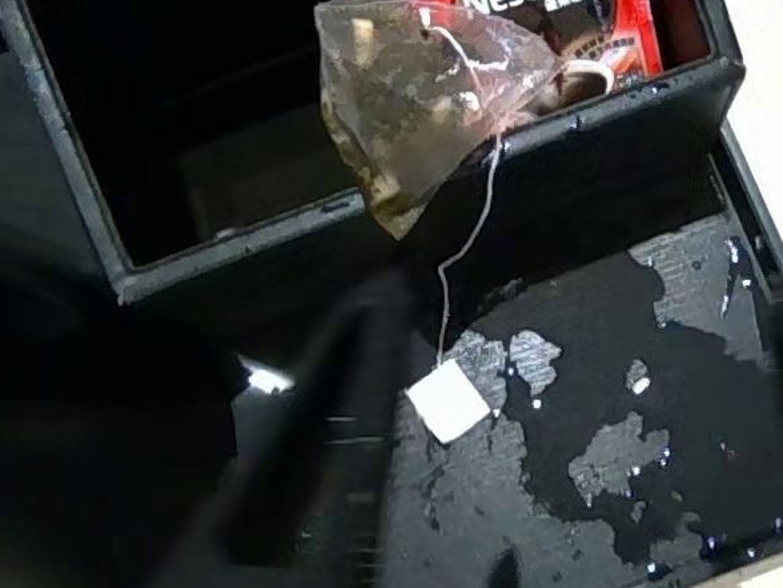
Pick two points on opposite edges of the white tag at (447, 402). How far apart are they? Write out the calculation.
True span: about 2.1 cm
Edges: (426, 375), (468, 430)
Span in the image = sqrt((468 - 426)^2 + (430 - 375)^2) = 69 px
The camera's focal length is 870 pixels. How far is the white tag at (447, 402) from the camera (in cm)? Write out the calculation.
Distance from the camera = focal length * true span / span in the image = 870 * 2.1 / 69 = 26.5 cm
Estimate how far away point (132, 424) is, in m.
0.224
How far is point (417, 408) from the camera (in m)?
0.259
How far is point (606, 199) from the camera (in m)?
0.260
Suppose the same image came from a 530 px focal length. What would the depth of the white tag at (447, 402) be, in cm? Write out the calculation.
Distance from the camera = focal length * true span / span in the image = 530 * 2.1 / 69 = 16.1 cm
